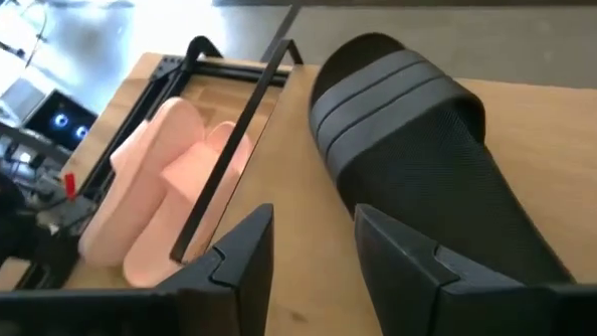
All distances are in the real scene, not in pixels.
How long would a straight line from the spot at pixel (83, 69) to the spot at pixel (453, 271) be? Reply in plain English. Around 315.6 cm, point to point.
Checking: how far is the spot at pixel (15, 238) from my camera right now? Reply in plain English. I'd estimate 43.2 cm.
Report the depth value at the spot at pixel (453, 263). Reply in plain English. 6.9 cm.
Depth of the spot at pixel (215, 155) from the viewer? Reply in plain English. The camera is 46.0 cm from the spot at pixel (215, 155).
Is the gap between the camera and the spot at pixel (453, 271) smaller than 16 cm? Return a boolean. true
